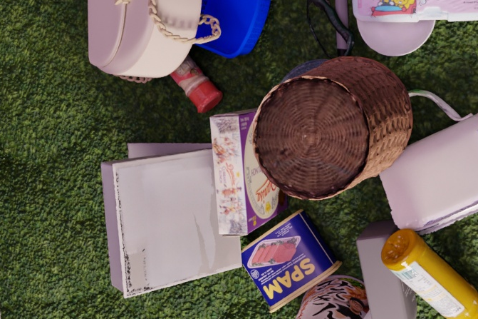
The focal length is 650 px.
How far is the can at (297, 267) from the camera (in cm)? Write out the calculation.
Edge pixels: (254, 283), (321, 236)
Physical span ≈ 11.1 cm
Span in the image = sqrt((321 - 254)^2 + (283 - 236)^2) = 82 px
Depth = focal length * physical span / span in the image = 650 * 11.1 / 82 = 88.0 cm
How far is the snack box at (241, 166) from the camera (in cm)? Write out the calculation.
Edge pixels: (235, 111), (247, 234)
Physical span ≈ 15.9 cm
Span in the image = sqrt((247 - 235)^2 + (234 - 111)^2) = 124 px
Depth = focal length * physical span / span in the image = 650 * 15.9 / 124 = 83.3 cm
